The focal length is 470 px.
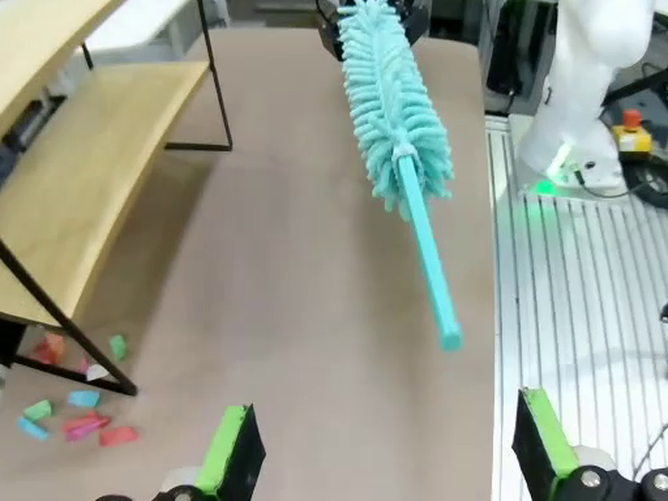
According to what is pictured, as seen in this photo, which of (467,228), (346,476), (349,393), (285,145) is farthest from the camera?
(285,145)

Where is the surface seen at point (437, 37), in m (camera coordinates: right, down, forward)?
(0.558, -1.177, 2.388)

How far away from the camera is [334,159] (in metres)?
0.700

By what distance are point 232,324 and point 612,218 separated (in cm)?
72.6

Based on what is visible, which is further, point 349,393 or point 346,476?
point 349,393

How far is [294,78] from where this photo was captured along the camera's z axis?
0.836m

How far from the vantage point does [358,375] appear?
500 millimetres

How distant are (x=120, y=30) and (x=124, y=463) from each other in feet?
3.381

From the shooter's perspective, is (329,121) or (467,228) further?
(329,121)

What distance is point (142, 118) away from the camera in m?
0.525

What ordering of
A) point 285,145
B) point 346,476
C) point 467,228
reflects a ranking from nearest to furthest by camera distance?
point 346,476 < point 467,228 < point 285,145

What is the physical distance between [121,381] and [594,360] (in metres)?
0.653

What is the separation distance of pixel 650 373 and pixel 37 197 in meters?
0.886

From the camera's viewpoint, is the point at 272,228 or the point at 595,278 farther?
the point at 595,278

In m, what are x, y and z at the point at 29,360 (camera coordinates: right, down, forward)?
(-0.392, 0.137, 0.509)

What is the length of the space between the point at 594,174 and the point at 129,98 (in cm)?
81.8

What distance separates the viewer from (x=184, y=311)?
55.4 centimetres

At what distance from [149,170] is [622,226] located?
0.820 metres

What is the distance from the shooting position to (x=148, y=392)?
1.612 feet

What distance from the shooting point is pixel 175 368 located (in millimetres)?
508

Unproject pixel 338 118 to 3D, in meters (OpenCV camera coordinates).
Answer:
(0.006, -0.218, 0.760)

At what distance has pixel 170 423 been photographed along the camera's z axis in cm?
47.0

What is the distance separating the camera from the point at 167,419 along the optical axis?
47.2 centimetres
